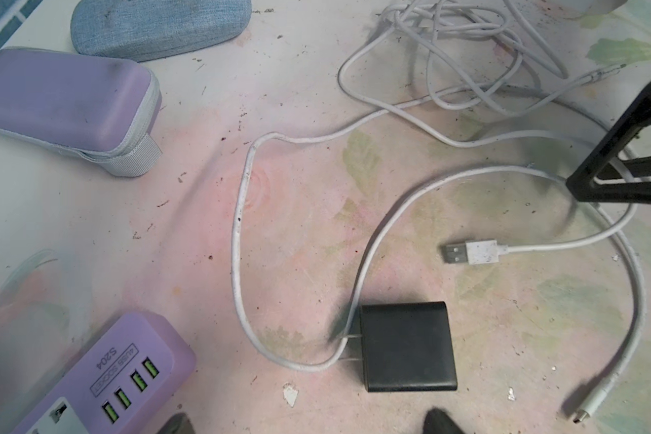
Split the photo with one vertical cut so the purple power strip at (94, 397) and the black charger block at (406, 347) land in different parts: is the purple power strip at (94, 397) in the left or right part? left
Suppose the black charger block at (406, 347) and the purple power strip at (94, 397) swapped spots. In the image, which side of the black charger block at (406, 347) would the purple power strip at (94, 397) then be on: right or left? right
